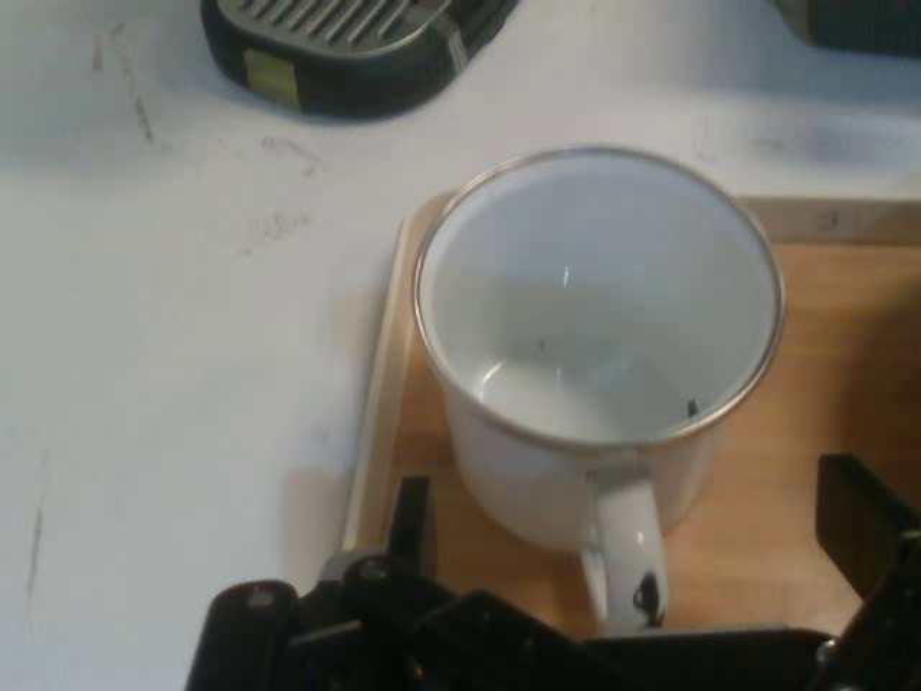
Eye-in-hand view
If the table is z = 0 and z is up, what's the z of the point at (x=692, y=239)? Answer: It's 6.9cm up.
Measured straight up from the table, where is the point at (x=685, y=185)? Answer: Its height is 8.1cm.
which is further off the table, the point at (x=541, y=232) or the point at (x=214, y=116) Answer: It's the point at (x=541, y=232).
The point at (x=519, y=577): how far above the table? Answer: It's 0.0cm up.
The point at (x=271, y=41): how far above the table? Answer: Its height is 2.8cm.
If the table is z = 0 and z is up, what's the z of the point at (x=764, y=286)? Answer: Its height is 7.6cm.
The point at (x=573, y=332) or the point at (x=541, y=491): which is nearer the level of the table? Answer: The point at (x=573, y=332) is lower.
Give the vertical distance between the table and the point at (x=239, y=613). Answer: It's 12.7cm up.
